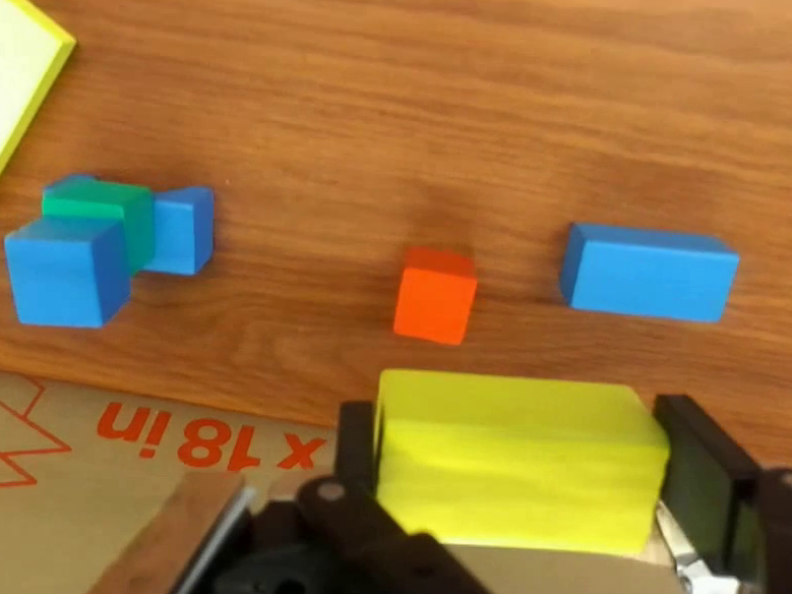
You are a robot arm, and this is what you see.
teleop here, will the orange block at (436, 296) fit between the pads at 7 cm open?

Yes

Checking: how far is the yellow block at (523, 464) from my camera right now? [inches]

Roughly 6.0 in

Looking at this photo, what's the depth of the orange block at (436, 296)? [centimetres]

Roughly 29.7 cm

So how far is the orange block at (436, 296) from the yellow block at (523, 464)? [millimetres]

Roughly 151 mm

